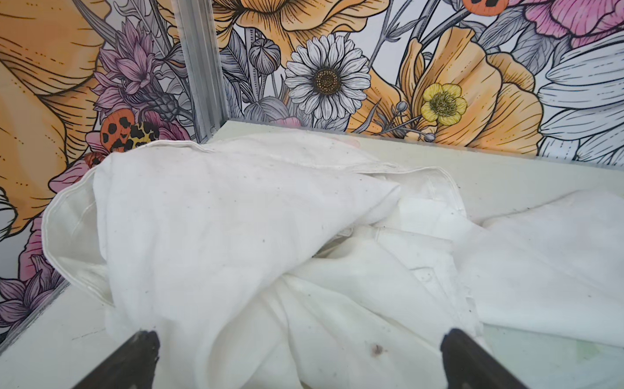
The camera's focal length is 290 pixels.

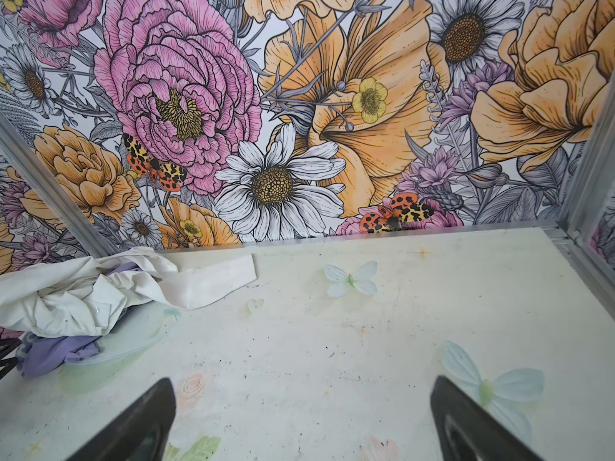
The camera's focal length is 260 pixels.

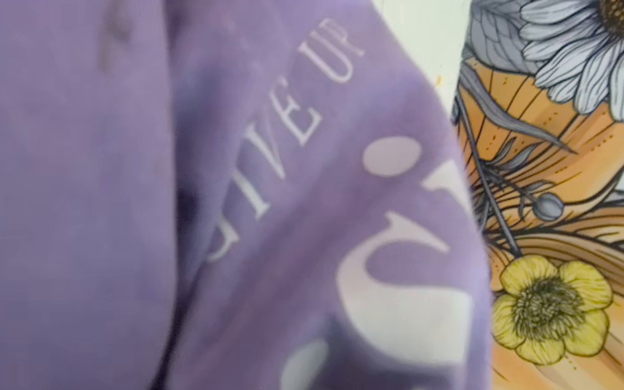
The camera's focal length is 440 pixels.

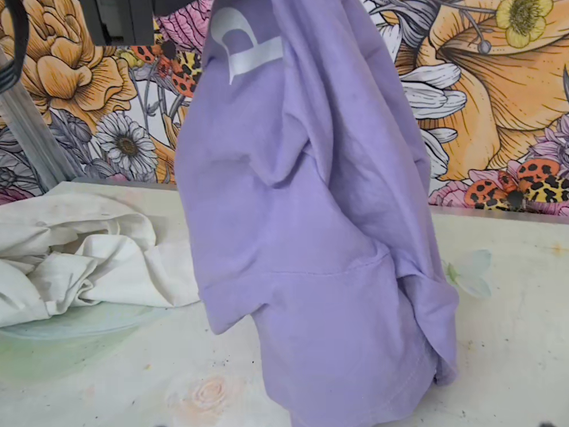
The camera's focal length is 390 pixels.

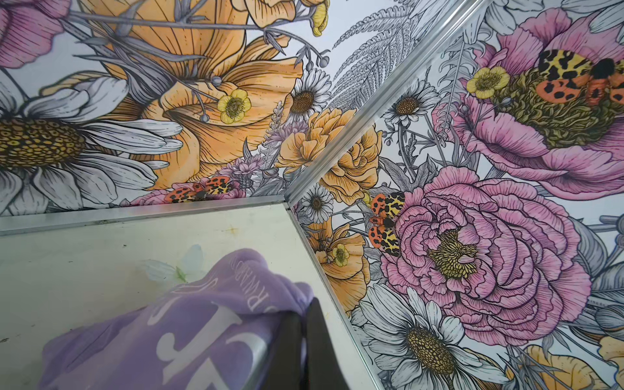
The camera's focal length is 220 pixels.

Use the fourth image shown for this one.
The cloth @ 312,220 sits 8.6 inches from the camera.
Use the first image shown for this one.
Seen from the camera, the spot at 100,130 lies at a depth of 12.2 inches.
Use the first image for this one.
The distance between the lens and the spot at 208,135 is 19.4 inches.
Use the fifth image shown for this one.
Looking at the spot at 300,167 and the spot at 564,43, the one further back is the spot at 300,167.
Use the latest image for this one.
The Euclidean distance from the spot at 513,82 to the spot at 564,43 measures 3.0 inches.
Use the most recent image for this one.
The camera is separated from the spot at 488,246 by 17.7 inches.
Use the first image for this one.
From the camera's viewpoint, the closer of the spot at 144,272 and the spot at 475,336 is the spot at 144,272.
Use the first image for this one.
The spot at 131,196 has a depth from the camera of 5.5 inches.
